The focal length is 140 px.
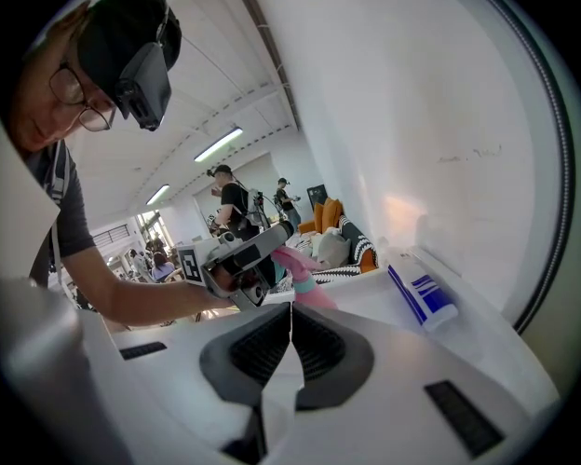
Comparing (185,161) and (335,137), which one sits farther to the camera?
(185,161)

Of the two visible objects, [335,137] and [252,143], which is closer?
[335,137]

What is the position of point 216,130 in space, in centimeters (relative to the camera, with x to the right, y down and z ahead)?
(-135.5, -184.5, 206.3)

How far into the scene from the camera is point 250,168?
3703mm

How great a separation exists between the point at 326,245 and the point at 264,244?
2.658 feet

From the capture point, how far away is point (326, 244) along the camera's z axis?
3.123 feet

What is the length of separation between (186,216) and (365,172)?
5.493 meters

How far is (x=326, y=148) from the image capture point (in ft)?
3.769

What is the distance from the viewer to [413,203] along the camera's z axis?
260 millimetres

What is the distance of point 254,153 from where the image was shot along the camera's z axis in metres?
3.549

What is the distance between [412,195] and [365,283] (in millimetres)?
231

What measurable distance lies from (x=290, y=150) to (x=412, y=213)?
381.6cm

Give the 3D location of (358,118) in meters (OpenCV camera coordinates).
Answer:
(0.220, -0.373, 0.358)

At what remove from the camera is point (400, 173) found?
27.2 cm

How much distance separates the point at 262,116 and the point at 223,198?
7.845 feet

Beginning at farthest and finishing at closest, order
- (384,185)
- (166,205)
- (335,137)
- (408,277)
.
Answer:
(166,205), (335,137), (384,185), (408,277)

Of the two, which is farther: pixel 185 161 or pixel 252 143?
pixel 252 143

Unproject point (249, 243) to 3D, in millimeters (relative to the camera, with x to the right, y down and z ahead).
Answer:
(-56, 15, 187)

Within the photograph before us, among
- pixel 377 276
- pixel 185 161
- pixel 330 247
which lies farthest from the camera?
pixel 185 161

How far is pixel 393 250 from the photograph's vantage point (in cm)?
26.0

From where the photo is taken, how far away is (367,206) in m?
0.616

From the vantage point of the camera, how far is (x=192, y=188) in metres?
4.016

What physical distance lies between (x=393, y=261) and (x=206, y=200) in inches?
193.70
